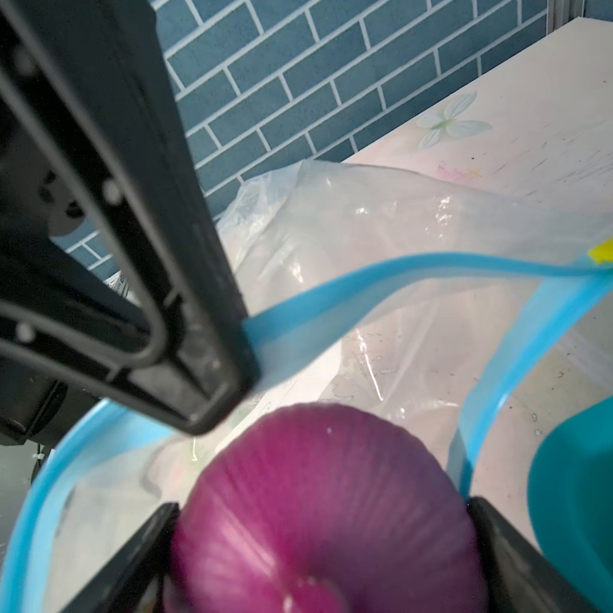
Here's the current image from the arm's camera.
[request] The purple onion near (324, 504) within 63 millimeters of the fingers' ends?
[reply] Yes.
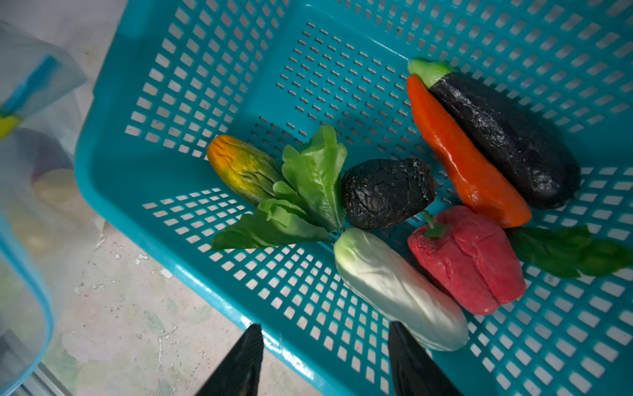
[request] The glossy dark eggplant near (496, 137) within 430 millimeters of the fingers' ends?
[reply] Yes.
